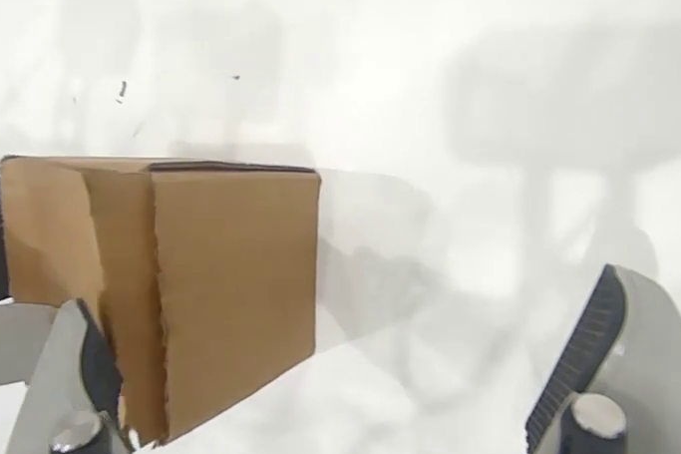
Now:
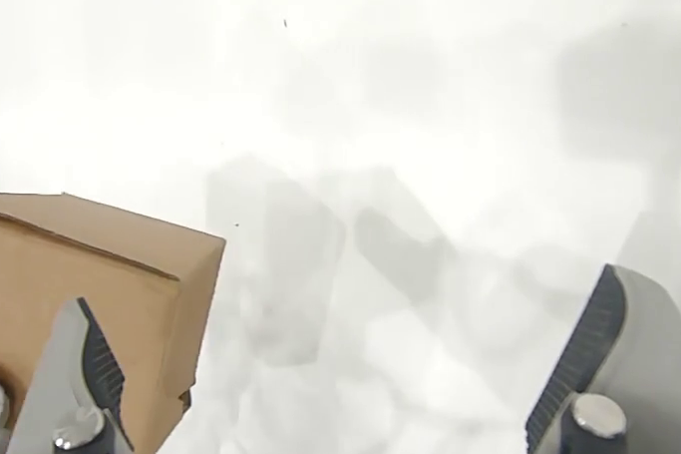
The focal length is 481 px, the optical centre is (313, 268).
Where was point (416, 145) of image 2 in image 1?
out of view
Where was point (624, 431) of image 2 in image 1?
on the gripper
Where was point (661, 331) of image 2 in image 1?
on the gripper
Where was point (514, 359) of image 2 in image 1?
hidden
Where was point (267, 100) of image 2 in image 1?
out of view
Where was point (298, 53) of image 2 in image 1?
out of view
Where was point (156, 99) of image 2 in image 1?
out of view
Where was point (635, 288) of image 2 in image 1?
on the gripper
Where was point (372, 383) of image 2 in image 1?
[414, 306]
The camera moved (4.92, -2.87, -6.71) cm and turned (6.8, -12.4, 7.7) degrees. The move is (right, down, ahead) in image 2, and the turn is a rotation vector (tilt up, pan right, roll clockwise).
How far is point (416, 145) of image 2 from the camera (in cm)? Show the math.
Same point in image 1: out of view, so can't triangulate
Depth ≈ 19.4 cm
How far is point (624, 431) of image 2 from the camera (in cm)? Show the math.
Same point in image 1: it moves with the camera, so can't triangulate
Depth ≈ 7.0 cm
